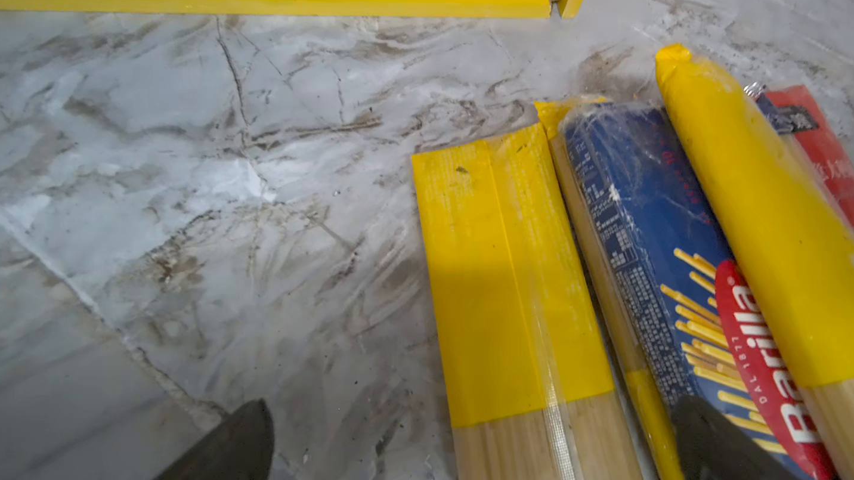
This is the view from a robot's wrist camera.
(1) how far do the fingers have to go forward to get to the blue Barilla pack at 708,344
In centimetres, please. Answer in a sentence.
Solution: The forward offset of the blue Barilla pack at 708,344 from the gripper's fingertips along the gripper's axis is 6.3 centimetres.
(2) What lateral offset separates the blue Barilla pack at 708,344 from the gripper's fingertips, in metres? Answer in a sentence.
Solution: To be in line with the blue Barilla pack at 708,344, the fingertips should slide 0.100 metres to the right.
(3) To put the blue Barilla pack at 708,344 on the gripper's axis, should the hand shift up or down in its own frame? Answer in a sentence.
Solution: In the gripper's own frame, pointing straight at the blue Barilla pack at 708,344 requires the gripper to move down.
